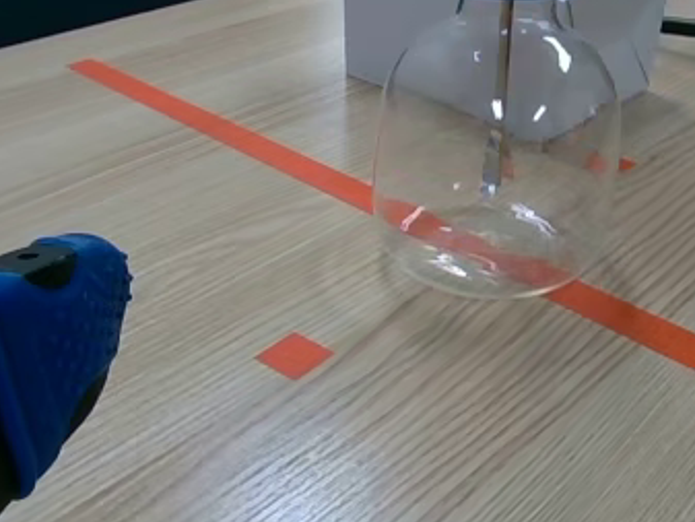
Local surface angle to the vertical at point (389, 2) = 2 degrees
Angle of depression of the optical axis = 33 degrees
